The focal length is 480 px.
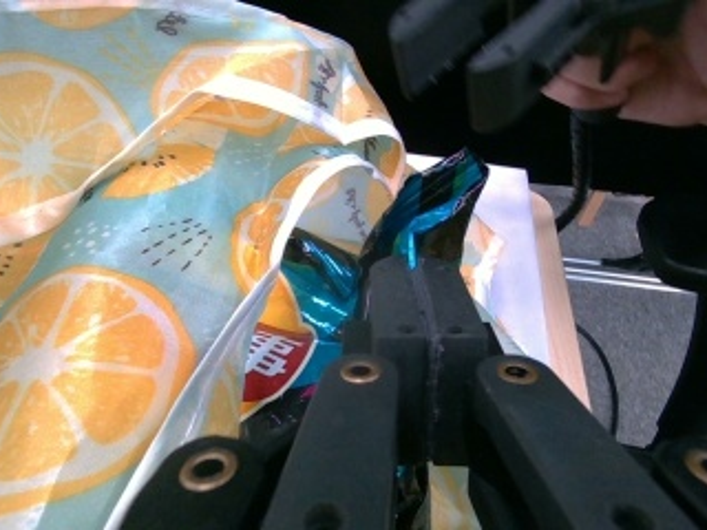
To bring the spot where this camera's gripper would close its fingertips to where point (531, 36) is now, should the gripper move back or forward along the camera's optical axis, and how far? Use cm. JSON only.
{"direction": "forward", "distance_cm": 2.2}

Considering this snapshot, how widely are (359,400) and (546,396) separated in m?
0.026

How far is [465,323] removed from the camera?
0.275 feet

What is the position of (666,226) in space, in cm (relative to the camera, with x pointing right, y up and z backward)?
(21.2, 2.6, -31.8)

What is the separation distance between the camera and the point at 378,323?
0.084 metres

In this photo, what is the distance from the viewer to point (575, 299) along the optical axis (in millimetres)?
1252

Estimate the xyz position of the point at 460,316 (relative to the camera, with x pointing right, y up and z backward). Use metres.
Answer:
(0.019, -0.009, -0.087)

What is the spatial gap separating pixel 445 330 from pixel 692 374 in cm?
42.0

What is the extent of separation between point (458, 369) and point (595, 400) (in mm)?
1136

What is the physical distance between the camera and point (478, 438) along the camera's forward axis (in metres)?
0.074

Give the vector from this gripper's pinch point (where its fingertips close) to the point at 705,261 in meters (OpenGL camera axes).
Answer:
(0.209, 0.010, -0.180)

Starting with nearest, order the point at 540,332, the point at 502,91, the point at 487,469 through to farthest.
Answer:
the point at 487,469, the point at 502,91, the point at 540,332

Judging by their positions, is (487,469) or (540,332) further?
(540,332)

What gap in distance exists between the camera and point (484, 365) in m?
0.074

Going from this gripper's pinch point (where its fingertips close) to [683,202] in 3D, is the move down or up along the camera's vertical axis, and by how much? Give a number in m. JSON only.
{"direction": "up", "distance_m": 0.052}

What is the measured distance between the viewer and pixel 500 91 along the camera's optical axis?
0.453 feet

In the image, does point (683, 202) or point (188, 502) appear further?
point (683, 202)

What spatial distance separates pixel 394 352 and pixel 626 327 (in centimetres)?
131.3

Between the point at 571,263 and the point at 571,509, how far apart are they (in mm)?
1426

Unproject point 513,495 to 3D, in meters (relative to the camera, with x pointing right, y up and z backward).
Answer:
(0.021, -0.030, -0.061)

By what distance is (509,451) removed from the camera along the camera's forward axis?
6.0 cm

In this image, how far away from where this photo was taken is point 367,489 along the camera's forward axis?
0.164 feet

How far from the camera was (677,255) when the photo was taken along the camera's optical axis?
300 mm

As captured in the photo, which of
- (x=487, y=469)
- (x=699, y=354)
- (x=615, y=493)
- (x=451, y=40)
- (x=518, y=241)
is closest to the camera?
(x=615, y=493)

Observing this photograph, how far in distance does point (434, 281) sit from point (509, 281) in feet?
0.662

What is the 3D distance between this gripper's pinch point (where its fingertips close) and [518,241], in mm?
231
